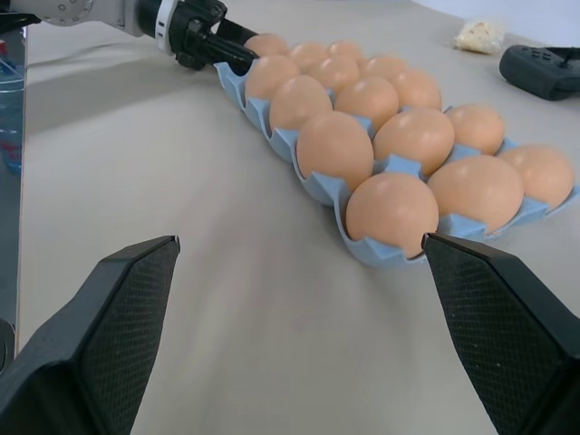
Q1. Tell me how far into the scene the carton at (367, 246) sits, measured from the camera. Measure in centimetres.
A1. 15.8 cm

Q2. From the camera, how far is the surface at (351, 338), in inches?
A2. 6.1 in

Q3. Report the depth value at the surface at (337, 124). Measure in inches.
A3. 7.6 in

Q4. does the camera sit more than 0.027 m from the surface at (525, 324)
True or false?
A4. True

